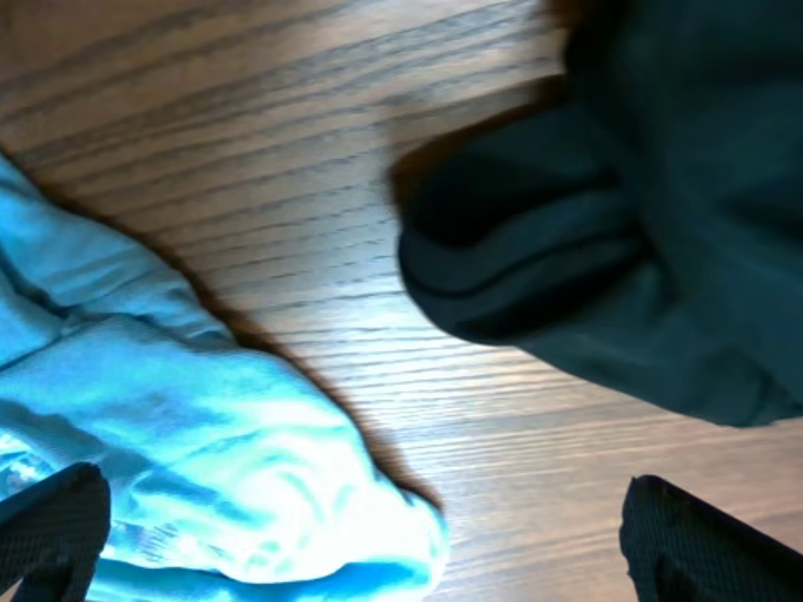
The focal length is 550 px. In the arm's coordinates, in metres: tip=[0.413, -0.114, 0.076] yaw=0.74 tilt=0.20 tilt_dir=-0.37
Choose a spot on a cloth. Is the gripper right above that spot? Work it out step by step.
Cloth: pixel (35, 357)
Spot straight below the gripper: (343, 249)
Error right in the picture: about -0.087 m
Error up in the picture: about -0.018 m
Picture right, in the arm's axes = (cos(yaw), sin(yaw)) = (cos(0.74), sin(0.74)) = (0.738, 0.674)
Picture up, in the arm's axes = (-sin(yaw), cos(yaw)) = (-0.674, 0.738)
Move = error right * picture right + error up * picture up = -0.087 * (0.738, 0.674) + (-0.018) * (-0.674, 0.738) = (-0.052, -0.072) m
Goal = tip + move = (0.413, -0.114) + (-0.052, -0.072) = (0.361, -0.186) m
Length of the move = sqrt((-0.052)^2 + (-0.072)^2) = 0.089 m
Lined up (within 0.02 m)? 0.089 >= 0.02, so no
